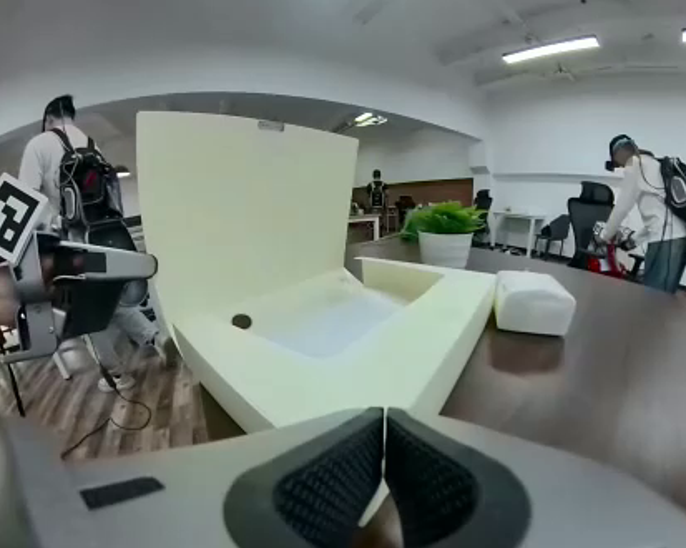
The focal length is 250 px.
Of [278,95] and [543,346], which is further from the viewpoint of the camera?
[278,95]

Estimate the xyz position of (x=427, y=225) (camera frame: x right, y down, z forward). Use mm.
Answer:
(162, -97, 462)

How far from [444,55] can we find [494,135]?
1.70 metres

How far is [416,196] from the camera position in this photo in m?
6.07

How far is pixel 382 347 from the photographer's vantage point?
176mm

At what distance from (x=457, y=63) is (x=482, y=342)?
496.6cm

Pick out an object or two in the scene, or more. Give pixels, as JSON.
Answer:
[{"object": "person", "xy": [656, 220]}]

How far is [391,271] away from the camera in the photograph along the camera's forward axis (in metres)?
0.41

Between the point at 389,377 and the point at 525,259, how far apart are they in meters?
0.71

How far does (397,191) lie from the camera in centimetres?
660.2

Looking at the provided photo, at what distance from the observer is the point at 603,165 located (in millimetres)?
2355

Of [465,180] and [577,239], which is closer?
[577,239]

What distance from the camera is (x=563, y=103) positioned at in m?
2.58

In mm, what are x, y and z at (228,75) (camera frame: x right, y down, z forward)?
(-1254, -2053, 2194)

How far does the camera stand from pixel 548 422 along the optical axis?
13.8 cm

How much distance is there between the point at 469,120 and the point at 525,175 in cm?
140.5

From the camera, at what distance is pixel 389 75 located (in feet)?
9.61

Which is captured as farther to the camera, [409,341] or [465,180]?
[465,180]
